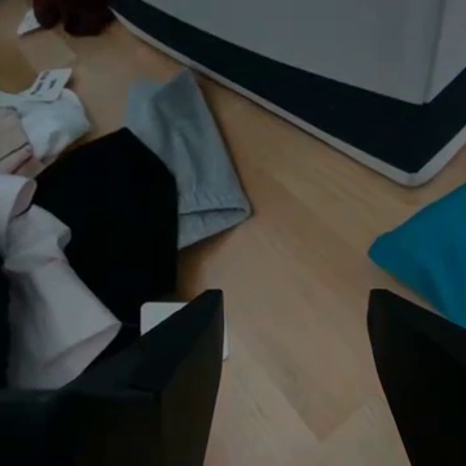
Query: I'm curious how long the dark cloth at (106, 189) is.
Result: It measures roughly 115 mm.
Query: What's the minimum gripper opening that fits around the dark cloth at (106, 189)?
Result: Just about 80 mm.
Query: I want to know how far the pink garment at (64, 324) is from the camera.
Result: 230 mm, roughly.
